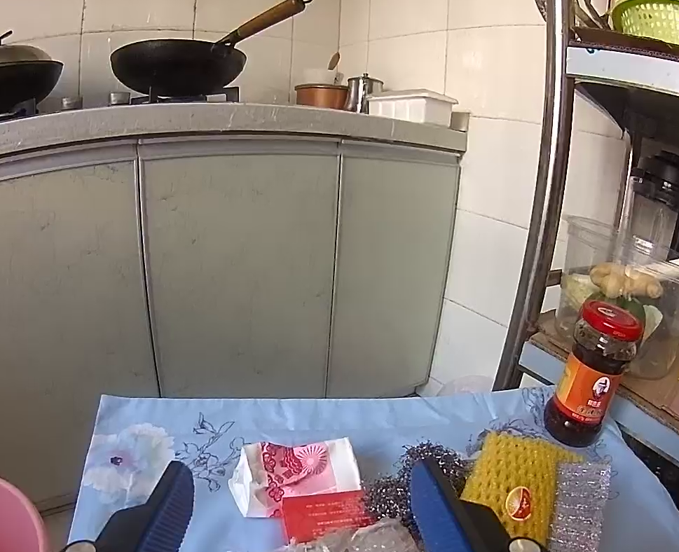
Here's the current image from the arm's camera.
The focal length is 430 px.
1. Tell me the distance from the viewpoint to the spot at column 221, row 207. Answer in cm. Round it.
about 74 cm
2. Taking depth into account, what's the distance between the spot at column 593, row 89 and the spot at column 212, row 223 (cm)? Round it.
about 65 cm
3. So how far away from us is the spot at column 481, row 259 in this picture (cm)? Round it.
about 107 cm
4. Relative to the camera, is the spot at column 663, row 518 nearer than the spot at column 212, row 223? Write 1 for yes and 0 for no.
1
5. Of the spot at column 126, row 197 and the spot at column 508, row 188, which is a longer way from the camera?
the spot at column 508, row 188
